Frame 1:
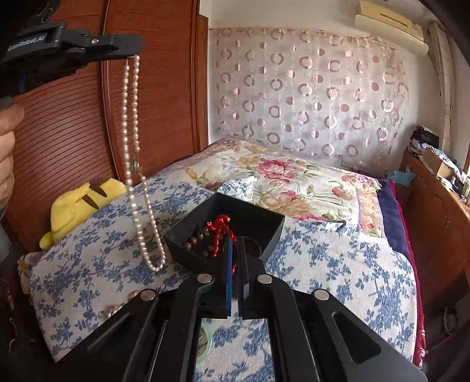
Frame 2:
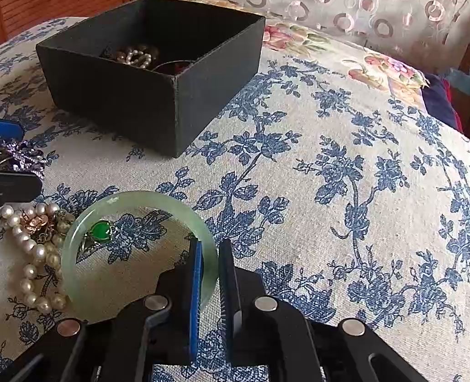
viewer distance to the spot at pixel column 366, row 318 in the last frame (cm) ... 11.8
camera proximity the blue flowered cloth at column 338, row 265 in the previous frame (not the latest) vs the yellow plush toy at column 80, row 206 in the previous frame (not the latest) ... blue flowered cloth
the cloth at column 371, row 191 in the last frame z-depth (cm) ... 16.9
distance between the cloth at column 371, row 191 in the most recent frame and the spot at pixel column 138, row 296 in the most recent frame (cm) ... 15.0
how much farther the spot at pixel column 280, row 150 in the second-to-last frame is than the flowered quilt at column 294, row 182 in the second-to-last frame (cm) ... 103.6
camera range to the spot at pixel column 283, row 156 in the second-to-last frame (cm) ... 134.6
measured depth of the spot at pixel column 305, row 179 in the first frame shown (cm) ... 107.3
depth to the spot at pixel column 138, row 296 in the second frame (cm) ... 11.4
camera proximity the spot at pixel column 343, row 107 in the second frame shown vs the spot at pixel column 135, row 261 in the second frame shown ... spot at pixel column 135, row 261 in the second frame shown
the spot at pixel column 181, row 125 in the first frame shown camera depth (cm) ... 119.7
